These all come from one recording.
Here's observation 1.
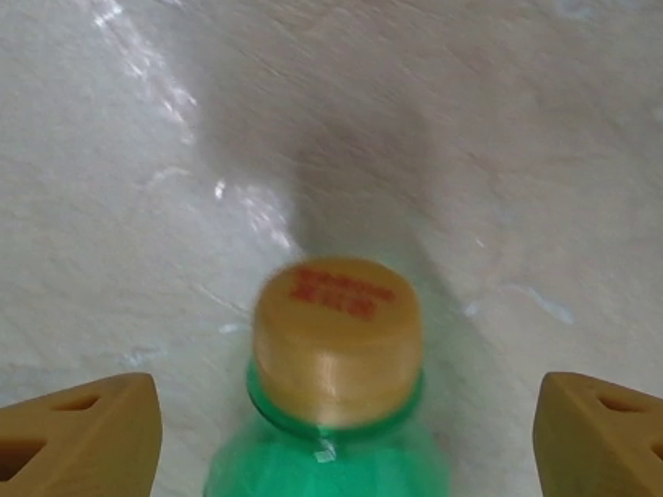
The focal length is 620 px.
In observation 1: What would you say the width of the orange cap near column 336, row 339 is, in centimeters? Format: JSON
{"value_cm": 2.9}
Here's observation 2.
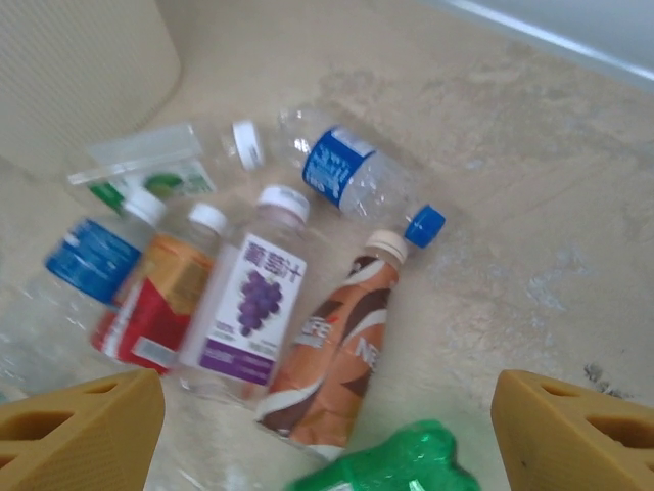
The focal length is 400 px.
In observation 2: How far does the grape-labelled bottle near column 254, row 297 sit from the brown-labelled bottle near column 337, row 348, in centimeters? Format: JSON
{"value_cm": 6.7}
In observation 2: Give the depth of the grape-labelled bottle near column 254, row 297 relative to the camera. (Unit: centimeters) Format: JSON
{"value_cm": 27.6}
